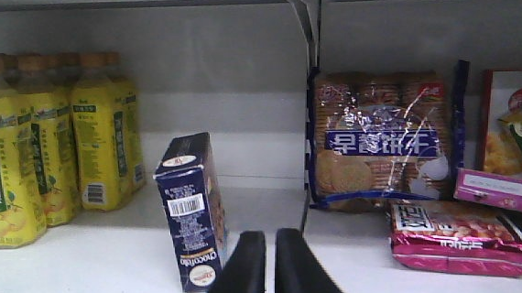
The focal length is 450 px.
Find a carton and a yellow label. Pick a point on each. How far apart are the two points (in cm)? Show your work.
Carton: at (185, 176), depth ≈ 39.1 cm
Yellow label: at (12, 219), depth ≈ 51.2 cm
Gap in the image plane ≈ 22.1 cm
Depth gap = 51.2 - 39.1 = 12.1 cm
Total distance = √(gap in the image plane² + depth gap²) = √(22.1² + 12.1²) = 25.2 cm
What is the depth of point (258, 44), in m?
0.66
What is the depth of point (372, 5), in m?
0.61
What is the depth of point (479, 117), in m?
0.61
